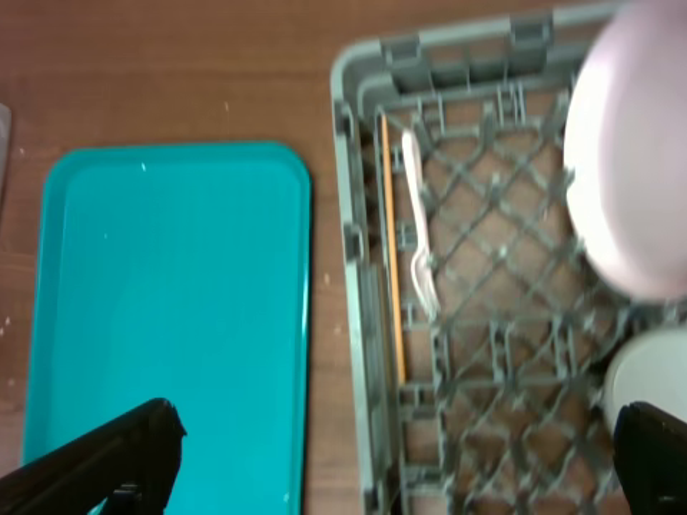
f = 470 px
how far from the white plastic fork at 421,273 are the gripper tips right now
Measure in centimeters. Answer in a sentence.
It's 32.3 centimeters.
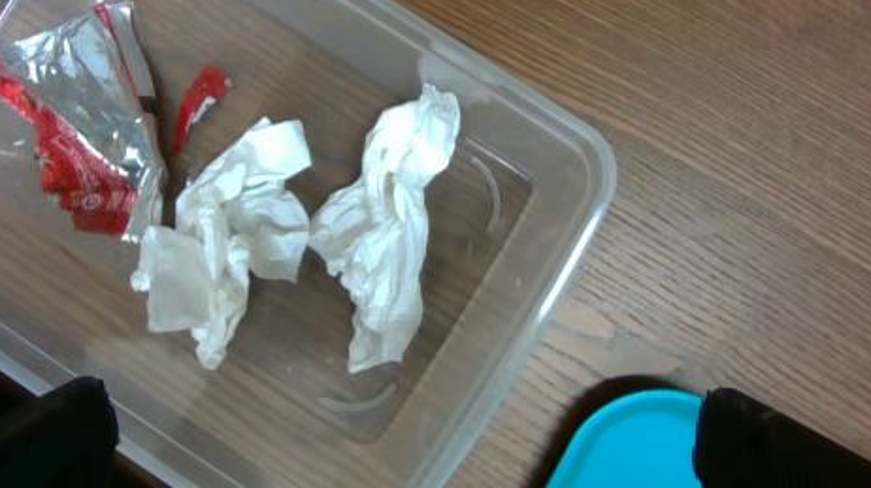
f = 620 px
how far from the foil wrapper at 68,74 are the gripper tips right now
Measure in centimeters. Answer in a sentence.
It's 29.2 centimeters.
